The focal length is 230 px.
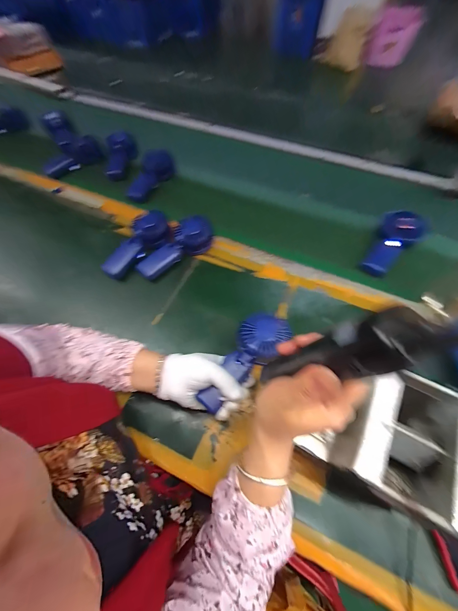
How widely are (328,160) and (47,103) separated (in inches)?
36.91

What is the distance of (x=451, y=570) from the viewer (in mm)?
274

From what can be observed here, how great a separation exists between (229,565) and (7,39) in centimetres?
143.0

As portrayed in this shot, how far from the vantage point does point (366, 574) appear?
278mm

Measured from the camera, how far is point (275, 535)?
0.234 meters

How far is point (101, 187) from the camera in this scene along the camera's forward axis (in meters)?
0.614

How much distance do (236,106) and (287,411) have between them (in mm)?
1301

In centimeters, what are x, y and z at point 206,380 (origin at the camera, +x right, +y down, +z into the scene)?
(-3.1, 10.5, 32.4)

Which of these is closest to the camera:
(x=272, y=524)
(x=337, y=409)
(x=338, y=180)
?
(x=337, y=409)

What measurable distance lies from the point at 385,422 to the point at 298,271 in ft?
1.056

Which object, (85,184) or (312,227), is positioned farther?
(85,184)

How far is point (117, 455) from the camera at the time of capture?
0.257 meters

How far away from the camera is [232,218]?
0.591m

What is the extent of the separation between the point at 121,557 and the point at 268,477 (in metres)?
0.147

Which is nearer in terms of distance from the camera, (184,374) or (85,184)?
(184,374)

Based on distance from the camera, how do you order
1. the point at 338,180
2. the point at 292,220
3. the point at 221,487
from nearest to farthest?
1. the point at 221,487
2. the point at 292,220
3. the point at 338,180

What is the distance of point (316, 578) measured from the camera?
0.604 meters

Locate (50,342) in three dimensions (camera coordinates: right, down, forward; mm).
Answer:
(-241, 50, 311)

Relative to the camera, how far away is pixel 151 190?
0.614 meters

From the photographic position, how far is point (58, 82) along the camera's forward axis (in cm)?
78.9

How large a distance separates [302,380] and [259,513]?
164 millimetres

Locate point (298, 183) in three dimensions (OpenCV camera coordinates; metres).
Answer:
(0.222, -0.390, 0.740)

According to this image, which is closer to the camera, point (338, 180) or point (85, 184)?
point (85, 184)
